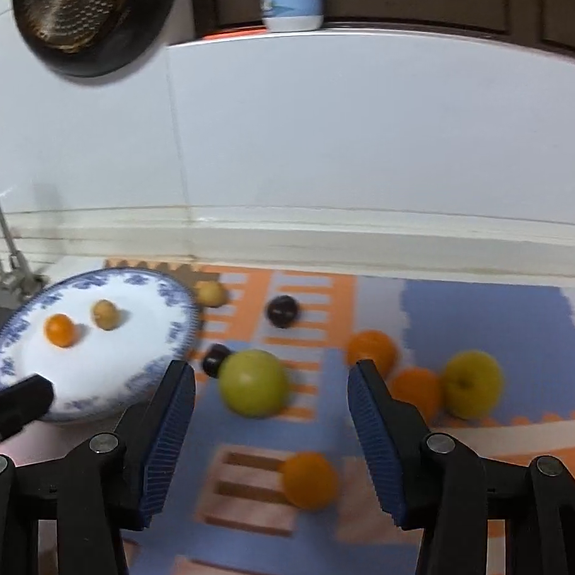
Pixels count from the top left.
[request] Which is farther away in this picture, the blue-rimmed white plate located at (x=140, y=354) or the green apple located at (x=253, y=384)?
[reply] It would be the blue-rimmed white plate.
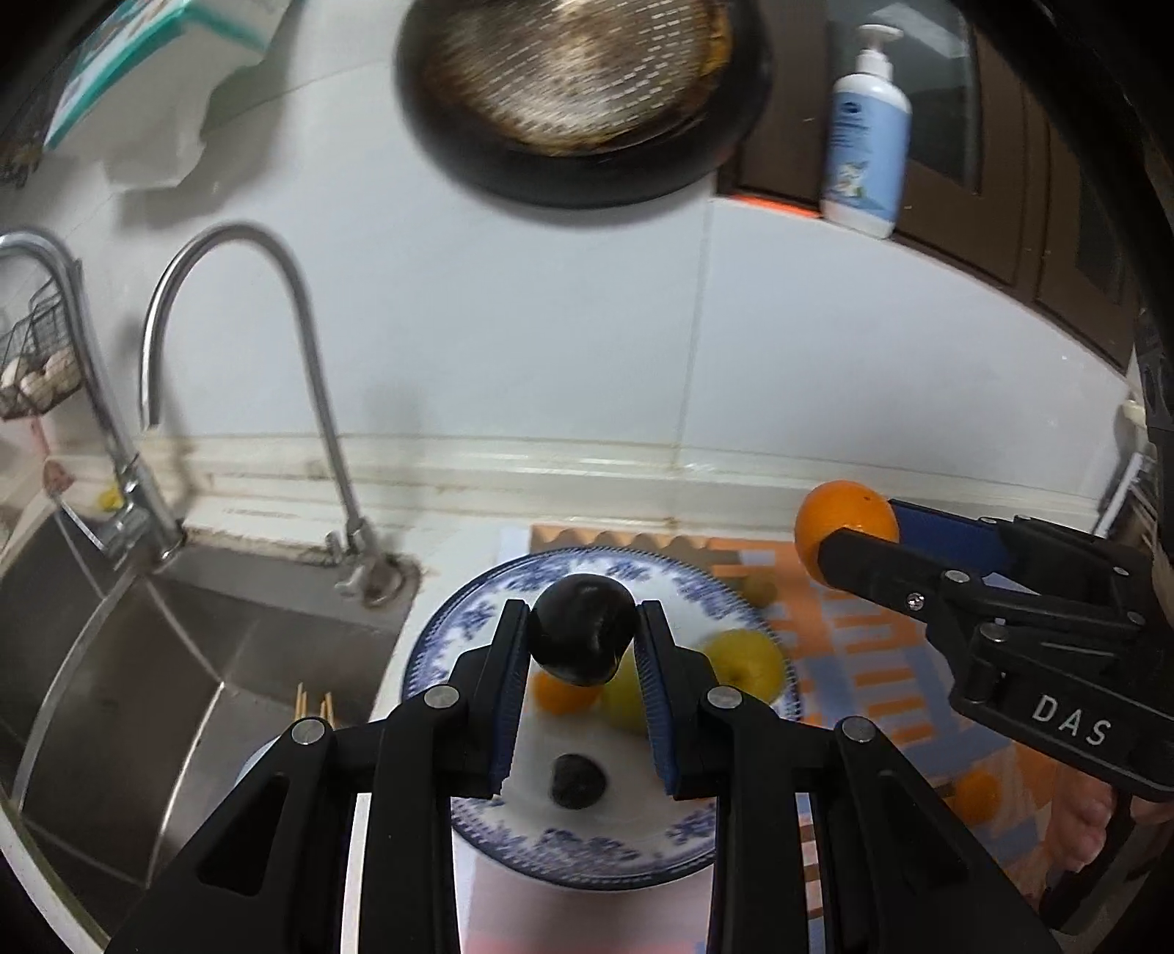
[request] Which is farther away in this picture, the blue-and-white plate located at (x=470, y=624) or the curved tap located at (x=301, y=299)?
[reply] It would be the blue-and-white plate.
